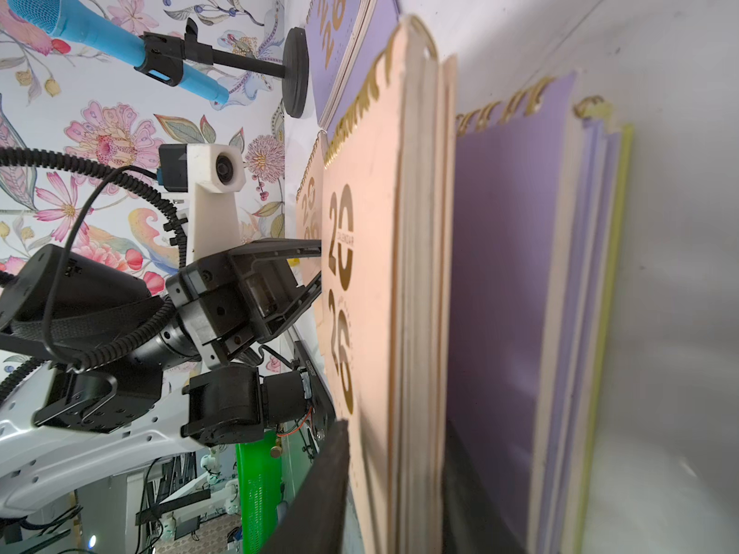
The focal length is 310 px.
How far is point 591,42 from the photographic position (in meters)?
0.095

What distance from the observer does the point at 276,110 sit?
2.153ft

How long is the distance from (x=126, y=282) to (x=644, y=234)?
29.6 centimetres

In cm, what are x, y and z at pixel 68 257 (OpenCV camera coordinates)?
(-19.0, -1.2, 20.8)

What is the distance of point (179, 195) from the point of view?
0.792ft

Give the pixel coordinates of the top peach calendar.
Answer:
(376, 287)

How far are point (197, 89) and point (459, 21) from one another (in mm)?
472

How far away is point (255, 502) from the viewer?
30.89 inches

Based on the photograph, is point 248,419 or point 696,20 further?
point 248,419

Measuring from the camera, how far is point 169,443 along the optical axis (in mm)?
367

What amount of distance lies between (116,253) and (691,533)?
776 mm

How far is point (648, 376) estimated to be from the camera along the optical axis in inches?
3.45

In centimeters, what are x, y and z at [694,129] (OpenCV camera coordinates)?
(8.4, -3.5, 7.4)

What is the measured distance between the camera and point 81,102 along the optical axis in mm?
543

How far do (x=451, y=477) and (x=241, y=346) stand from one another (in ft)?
0.597

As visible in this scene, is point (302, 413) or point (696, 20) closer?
point (696, 20)

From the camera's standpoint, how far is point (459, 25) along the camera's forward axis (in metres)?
0.149

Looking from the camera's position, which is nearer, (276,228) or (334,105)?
(334,105)
